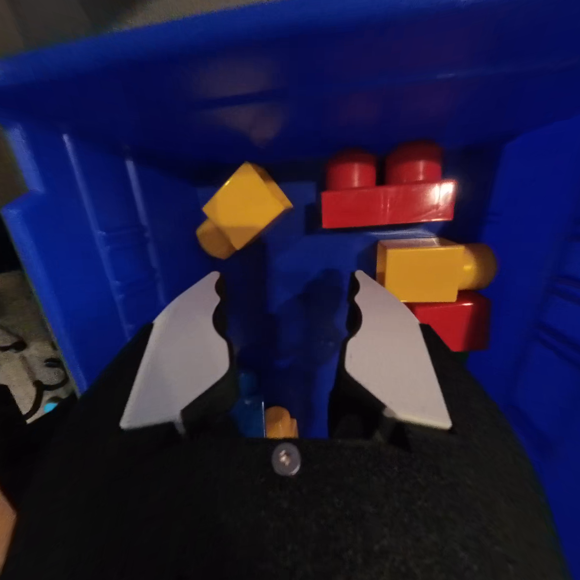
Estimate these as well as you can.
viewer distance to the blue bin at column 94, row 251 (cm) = 10.6
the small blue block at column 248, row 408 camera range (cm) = 18.5
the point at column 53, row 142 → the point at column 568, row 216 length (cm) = 20.3
